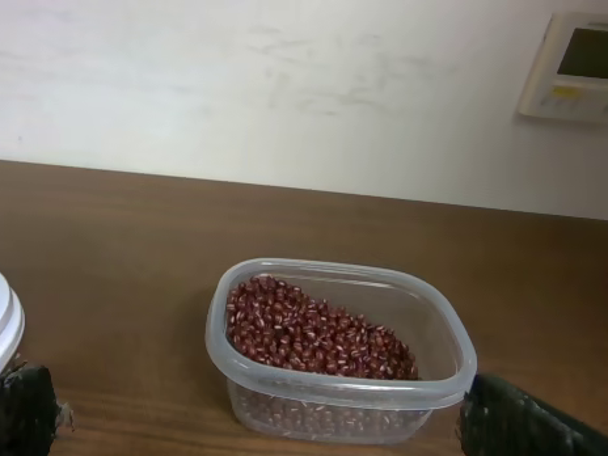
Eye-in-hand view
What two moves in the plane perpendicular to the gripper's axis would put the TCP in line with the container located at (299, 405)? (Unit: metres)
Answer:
Aligning the claw with the container located at (299, 405) in the tool frame takes 0.019 metres to the right and 0.120 metres down.
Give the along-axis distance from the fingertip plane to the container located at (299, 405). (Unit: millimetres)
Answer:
Along where the gripper points, the separation between its tips and the container located at (299, 405) is 110 millimetres.
